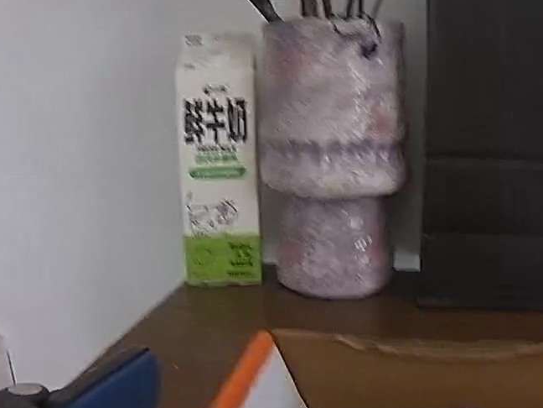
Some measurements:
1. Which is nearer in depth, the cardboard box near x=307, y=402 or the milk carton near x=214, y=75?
the cardboard box
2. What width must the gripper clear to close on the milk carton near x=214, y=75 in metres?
roughly 0.070 meters
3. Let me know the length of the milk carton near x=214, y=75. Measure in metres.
roughly 0.236 meters
